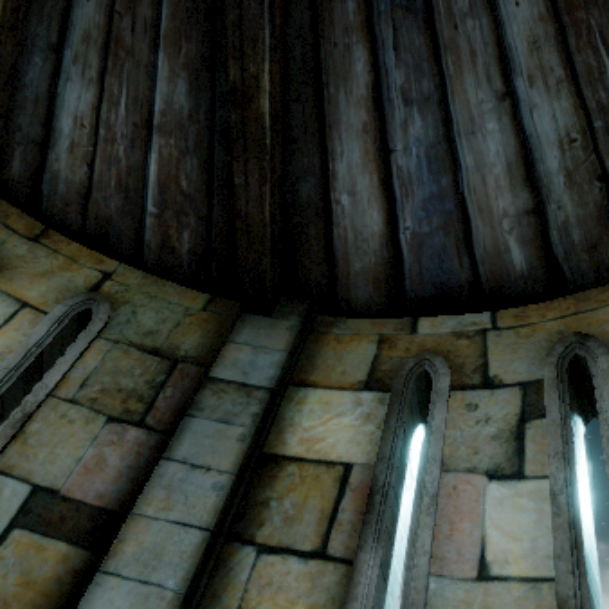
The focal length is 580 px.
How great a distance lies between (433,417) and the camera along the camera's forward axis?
3416mm

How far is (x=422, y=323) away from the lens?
4.27 m

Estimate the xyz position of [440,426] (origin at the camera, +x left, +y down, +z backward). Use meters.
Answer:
(-0.79, 0.73, -3.31)

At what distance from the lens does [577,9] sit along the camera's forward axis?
313 centimetres

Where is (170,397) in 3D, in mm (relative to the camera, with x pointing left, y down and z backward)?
(902, 640, -3785)

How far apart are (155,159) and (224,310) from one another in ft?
3.92

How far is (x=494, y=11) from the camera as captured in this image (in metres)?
3.22

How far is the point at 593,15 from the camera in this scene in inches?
123

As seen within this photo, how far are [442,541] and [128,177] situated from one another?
10.7 ft

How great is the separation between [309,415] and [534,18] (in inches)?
96.7

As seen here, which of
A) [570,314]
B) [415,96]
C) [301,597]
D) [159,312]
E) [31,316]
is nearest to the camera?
[301,597]

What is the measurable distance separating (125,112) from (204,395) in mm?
1957

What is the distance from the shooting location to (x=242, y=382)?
3.75 meters

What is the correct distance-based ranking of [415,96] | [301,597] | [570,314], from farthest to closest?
1. [570,314]
2. [415,96]
3. [301,597]

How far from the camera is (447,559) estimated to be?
2.62 metres

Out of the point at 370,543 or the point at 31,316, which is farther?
the point at 31,316

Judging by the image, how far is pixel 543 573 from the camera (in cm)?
241

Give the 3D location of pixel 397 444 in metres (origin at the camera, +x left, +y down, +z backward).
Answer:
(-0.55, 0.84, -3.34)

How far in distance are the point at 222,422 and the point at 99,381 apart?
37.7 inches

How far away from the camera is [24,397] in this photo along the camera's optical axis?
387 centimetres

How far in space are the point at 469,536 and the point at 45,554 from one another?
216cm

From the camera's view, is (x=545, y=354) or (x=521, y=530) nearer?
(x=521, y=530)

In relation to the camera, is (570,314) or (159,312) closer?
(570,314)
